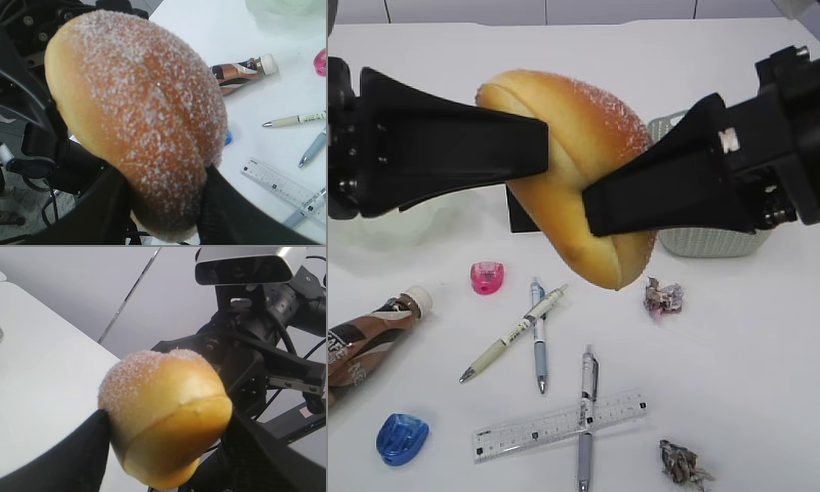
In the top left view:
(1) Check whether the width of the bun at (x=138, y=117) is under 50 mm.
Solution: no
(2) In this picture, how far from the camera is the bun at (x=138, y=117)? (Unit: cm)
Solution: 8 cm
